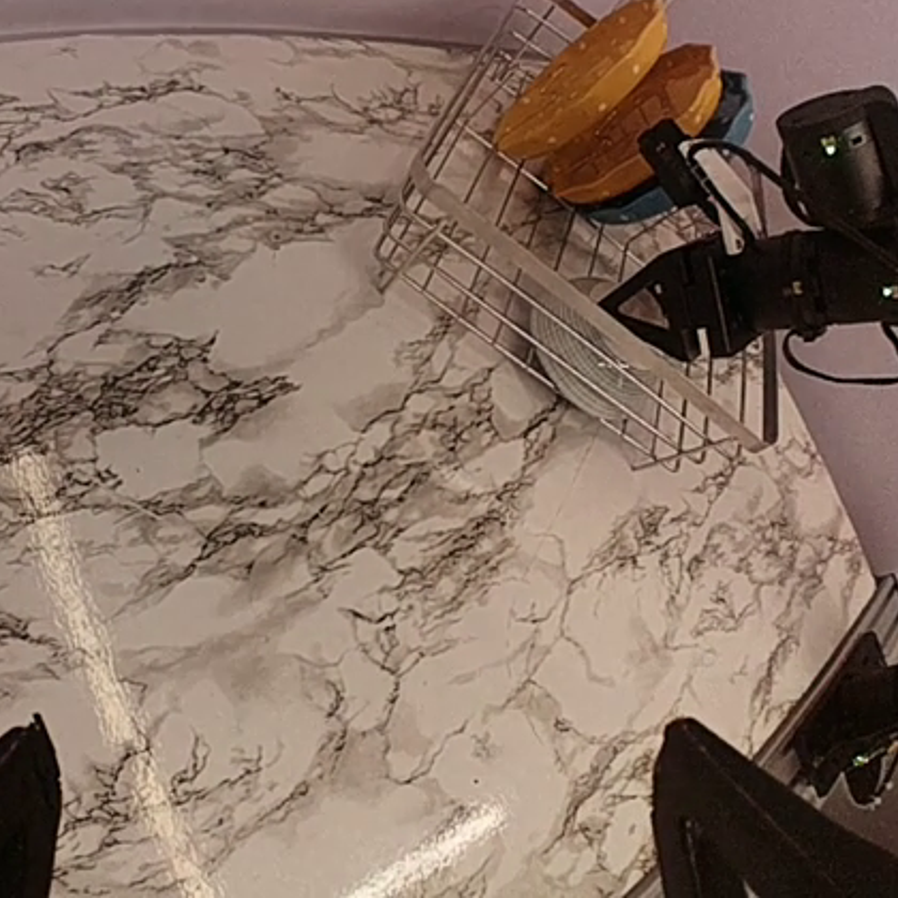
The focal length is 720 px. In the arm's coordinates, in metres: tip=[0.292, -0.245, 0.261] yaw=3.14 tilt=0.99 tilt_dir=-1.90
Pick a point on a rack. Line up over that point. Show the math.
Rack: pixel (477, 234)
Where the gripper would land: (121, 750)
Error right in the picture ~ 0.149 m
Error up in the picture ~ 0.264 m
Picture right, in the arm's axes = (cos(yaw), sin(yaw)) = (cos(3.14), sin(3.14)) = (-1.000, 0.002)
Picture up, in the arm's axes = (-sin(yaw), cos(yaw)) = (-0.002, -1.000)
Move = error right * picture right + error up * picture up = 0.149 * (-1.000, 0.002) + 0.264 * (-0.002, -1.000) = (-0.150, -0.264) m
New position = tip + move = (0.292, -0.245) + (-0.150, -0.264) = (0.142, -0.509) m
Distance to move = sqrt((-0.150)**2 + (-0.264)**2) = 0.304 m
Lined up to begin with (within 0.02 m)? 0.304 >= 0.02, so no
